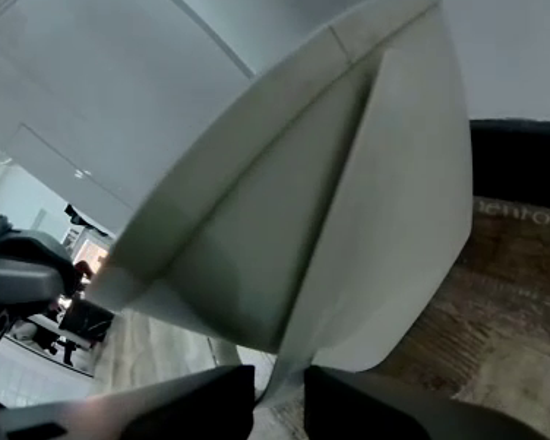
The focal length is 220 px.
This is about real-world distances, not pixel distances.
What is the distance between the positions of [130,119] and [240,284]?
0.280 m

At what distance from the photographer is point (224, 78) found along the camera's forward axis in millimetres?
289

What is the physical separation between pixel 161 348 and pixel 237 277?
551 millimetres

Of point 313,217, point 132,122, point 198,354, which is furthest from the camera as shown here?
point 198,354

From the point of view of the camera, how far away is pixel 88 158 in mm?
226

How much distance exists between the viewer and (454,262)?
0.604 feet

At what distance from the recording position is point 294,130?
0.070 m

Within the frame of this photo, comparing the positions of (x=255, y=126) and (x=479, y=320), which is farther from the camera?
(x=479, y=320)

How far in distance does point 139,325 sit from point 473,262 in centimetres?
89.7

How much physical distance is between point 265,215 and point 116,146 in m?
0.269

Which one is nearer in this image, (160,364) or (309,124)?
(309,124)

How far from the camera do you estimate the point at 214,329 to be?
0.255 ft

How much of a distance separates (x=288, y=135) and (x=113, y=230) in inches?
10.66

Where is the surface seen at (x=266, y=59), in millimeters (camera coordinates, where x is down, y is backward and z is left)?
(-209, -265, 12)

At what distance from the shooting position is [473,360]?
0.122m

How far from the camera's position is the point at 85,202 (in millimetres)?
227

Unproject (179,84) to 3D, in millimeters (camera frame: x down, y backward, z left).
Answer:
(-180, -265, 123)

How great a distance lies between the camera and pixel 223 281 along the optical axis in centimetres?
7.1

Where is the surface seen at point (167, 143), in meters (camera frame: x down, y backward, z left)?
(-0.100, -0.269, 0.135)

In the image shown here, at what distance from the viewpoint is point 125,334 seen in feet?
2.399

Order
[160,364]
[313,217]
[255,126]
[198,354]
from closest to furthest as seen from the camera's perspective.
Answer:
[255,126] → [313,217] → [198,354] → [160,364]

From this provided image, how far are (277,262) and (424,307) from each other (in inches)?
7.47

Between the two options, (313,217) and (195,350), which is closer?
(313,217)
